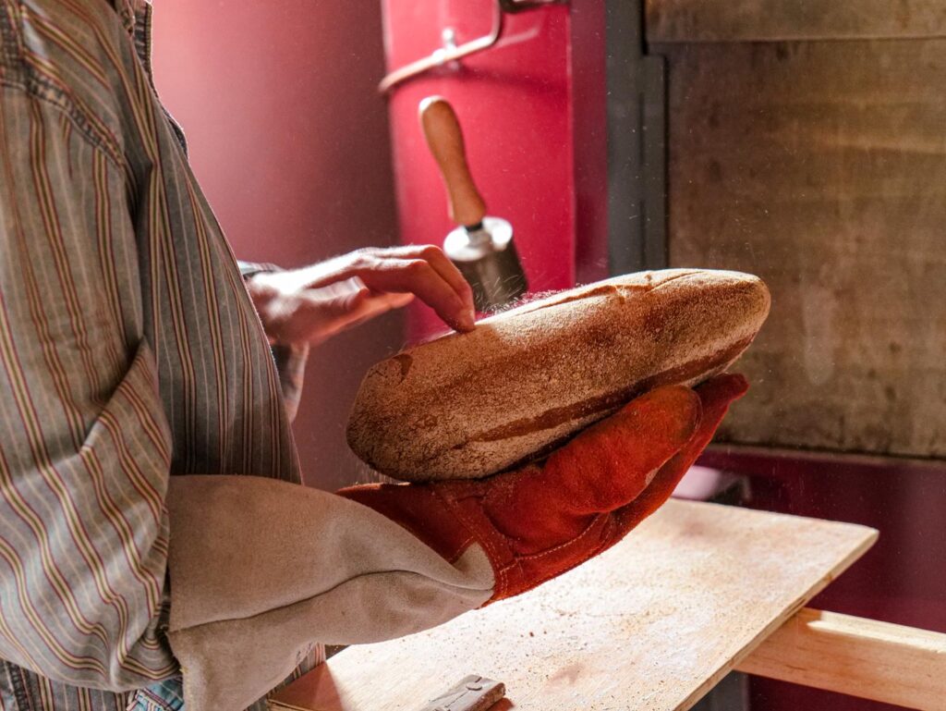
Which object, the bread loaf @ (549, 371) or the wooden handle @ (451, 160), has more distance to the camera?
the wooden handle
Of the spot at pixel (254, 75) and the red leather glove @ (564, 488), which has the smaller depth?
the red leather glove @ (564, 488)
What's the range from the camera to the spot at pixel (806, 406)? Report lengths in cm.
~136.7 centimeters
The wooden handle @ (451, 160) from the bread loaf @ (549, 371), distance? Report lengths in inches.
~12.2 inches
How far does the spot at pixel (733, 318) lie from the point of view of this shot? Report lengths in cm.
~114.1 centimeters
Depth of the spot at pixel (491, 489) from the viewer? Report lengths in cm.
~110.5 centimeters
